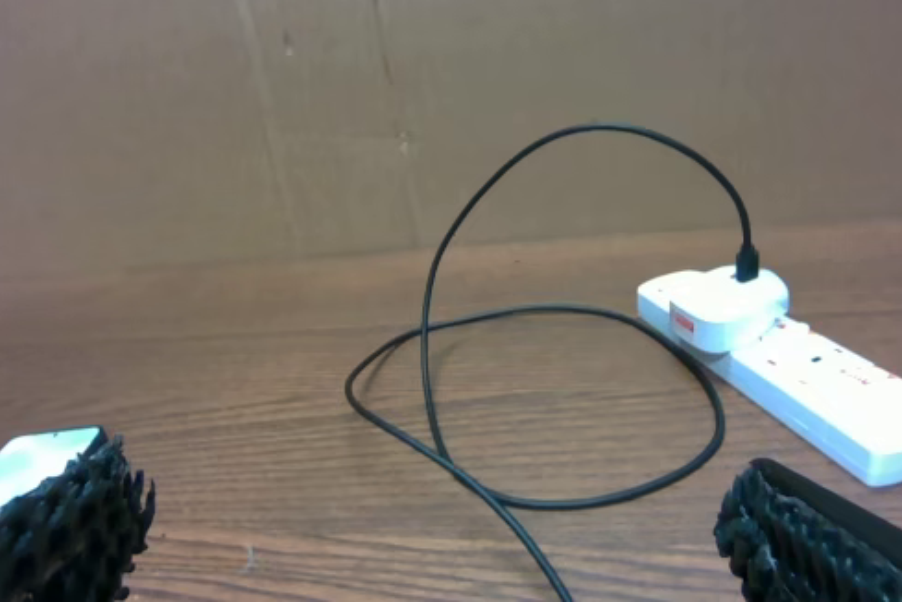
Operator: quick check: the phone located at <34, 457> left or right of the tool tip
Robot: Left
Operator: Along the approach direction, how far must the gripper still advance to reach the phone located at <34, 457>?
Robot: 24.6cm
